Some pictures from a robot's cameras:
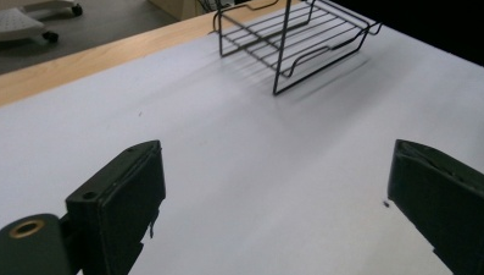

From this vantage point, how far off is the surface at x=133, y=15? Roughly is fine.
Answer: 175 centimetres
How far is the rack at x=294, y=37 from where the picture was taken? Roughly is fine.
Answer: 43 centimetres
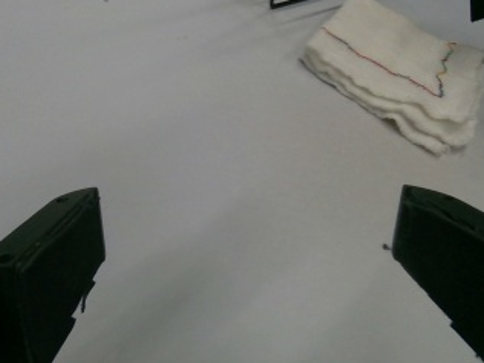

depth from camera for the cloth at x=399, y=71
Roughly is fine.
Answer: 28 centimetres
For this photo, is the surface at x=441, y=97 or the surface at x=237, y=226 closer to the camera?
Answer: the surface at x=237, y=226
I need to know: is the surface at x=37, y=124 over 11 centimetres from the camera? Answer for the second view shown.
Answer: yes
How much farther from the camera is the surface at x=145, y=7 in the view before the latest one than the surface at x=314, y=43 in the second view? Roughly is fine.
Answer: 156 centimetres
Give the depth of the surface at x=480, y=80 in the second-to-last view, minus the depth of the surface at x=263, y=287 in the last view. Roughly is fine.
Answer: 22 centimetres
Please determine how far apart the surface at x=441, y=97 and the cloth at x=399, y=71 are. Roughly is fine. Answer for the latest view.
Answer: 4 centimetres
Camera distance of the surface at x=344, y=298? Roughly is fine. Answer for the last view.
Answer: 17 centimetres
